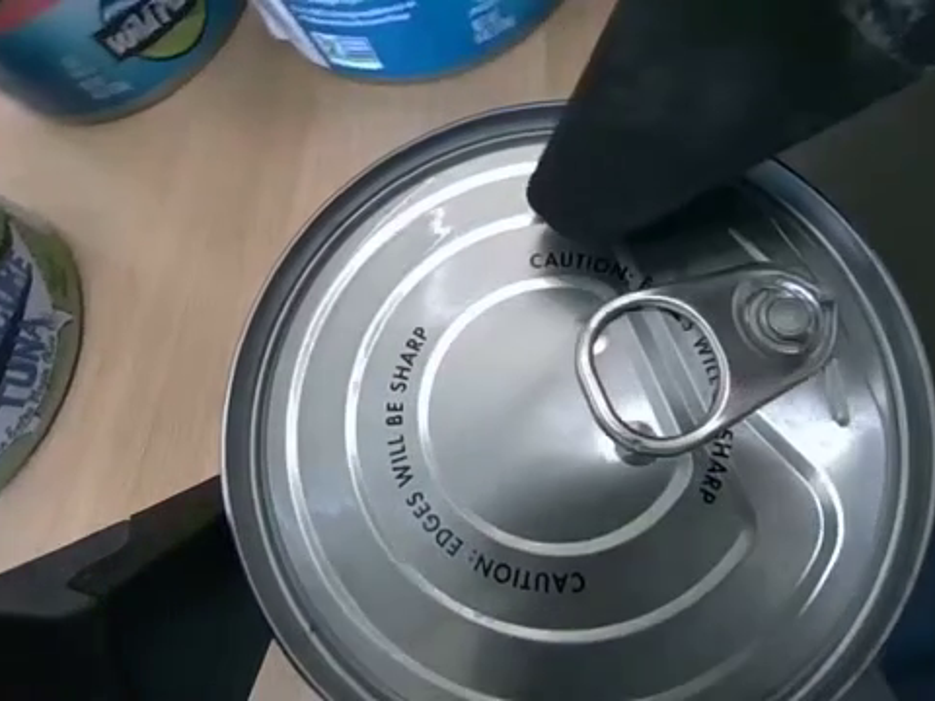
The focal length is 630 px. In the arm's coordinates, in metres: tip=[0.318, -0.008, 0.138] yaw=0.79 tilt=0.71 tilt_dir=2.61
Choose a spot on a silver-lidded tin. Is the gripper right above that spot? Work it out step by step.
Silver-lidded tin: pixel (503, 552)
Spot straight below the gripper: (560, 466)
Offset right in the picture ≈ -0.002 m
Offset up in the picture ≈ -0.016 m
Picture right, in the arm's axes = (cos(yaw), sin(yaw)) = (cos(0.79), sin(0.79)) = (0.704, 0.710)
Picture up, in the arm's axes = (-sin(yaw), cos(yaw)) = (-0.710, 0.704)
Move = offset right × picture right + offset up × picture up = -0.002 × (0.704, 0.710) + (-0.016) × (-0.710, 0.704) = (0.010, -0.013) m
New position = tip + move = (0.318, -0.008) + (0.010, -0.013) = (0.328, -0.021) m
Distance to move = √(0.010² + (-0.013)²) = 0.016 m
Lined up (within 0.02 m)? 0.016 < 0.02, so yes
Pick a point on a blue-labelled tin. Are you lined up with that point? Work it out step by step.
Blue-labelled tin: pixel (88, 57)
Spot straight below the gripper: (560, 466)
Offset right in the picture ≈ -0.106 m
Offset up in the picture ≈ 0.095 m
Picture right, in the arm's axes = (cos(yaw), sin(yaw)) = (cos(0.79), sin(0.79)) = (0.704, 0.710)
Picture up, in the arm's axes = (-sin(yaw), cos(yaw)) = (-0.710, 0.704)
Move = offset right × picture right + offset up × picture up = -0.106 × (0.704, 0.710) + 0.095 × (-0.710, 0.704) = (-0.142, -0.008) m
New position = tip + move = (0.318, -0.008) + (-0.142, -0.008) = (0.176, -0.016) m
Distance to move = √((-0.142)² + (-0.008)²) = 0.142 m
Lined up (within 0.02 m)? 0.142 ≥ 0.02, so no
